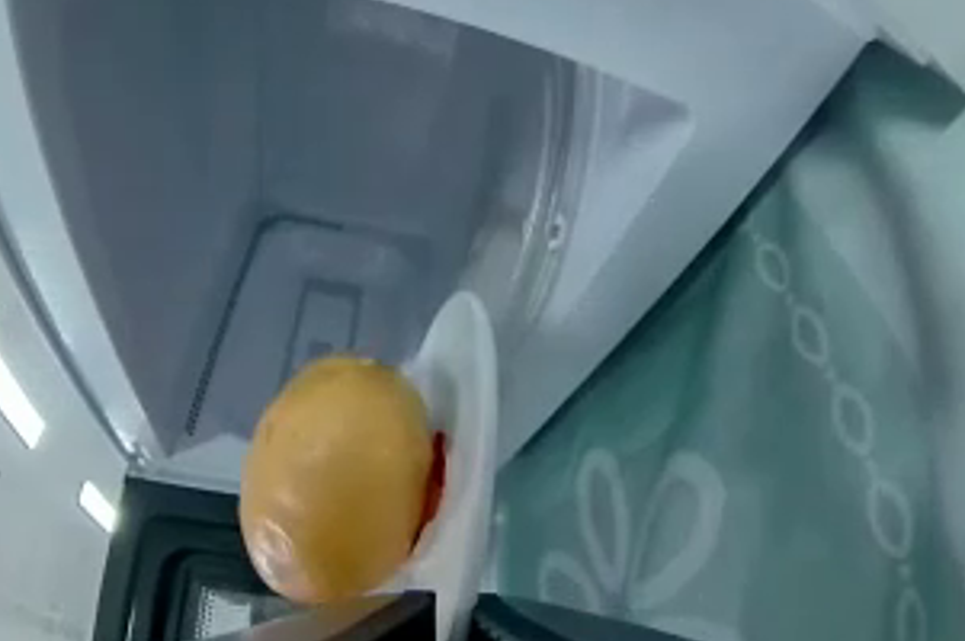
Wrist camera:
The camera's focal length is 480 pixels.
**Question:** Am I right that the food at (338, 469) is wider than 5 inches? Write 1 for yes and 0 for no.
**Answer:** 0

